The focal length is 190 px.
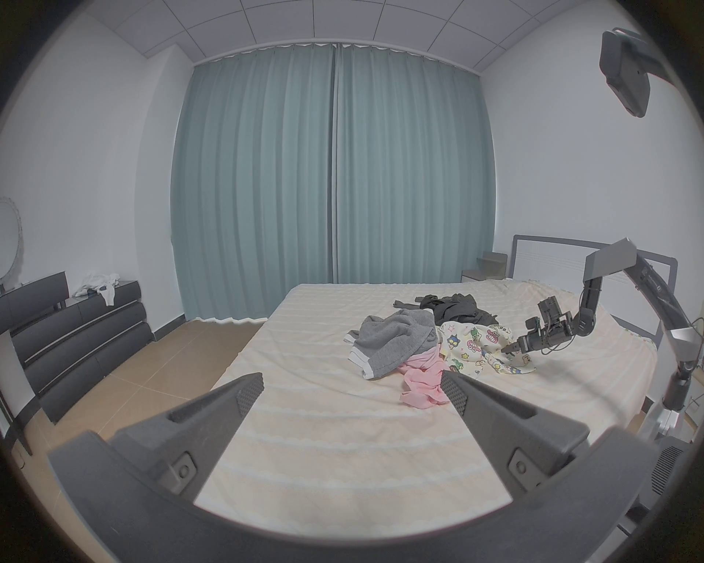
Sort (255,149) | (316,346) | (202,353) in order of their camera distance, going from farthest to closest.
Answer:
(255,149), (202,353), (316,346)

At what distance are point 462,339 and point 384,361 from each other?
26.9cm

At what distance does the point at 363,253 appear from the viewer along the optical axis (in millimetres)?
1629

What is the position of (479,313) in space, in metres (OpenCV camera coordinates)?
(0.468, 0.118, 0.601)

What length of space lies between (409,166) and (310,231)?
1.05 m

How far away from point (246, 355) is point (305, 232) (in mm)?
1185

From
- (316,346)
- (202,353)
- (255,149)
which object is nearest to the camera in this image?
(316,346)

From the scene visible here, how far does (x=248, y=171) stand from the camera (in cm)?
136.5

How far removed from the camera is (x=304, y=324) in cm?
79.1

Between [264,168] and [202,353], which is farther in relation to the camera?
[264,168]

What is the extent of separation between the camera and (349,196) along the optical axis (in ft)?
4.96

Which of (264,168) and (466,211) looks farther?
(466,211)

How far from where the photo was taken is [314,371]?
1.638 feet

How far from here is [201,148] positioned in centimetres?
124.9

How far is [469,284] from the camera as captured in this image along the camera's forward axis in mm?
1406

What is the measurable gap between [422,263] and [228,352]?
178.2cm

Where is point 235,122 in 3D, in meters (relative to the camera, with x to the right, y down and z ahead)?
(-1.036, -1.439, 1.233)

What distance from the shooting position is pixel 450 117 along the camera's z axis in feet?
4.61

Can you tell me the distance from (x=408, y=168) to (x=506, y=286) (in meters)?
1.27

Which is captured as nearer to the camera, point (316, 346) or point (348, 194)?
point (316, 346)

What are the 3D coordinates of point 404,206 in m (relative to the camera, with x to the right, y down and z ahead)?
(0.476, -0.662, 1.569)

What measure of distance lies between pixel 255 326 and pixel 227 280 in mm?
502

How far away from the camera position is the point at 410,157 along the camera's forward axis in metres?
1.48
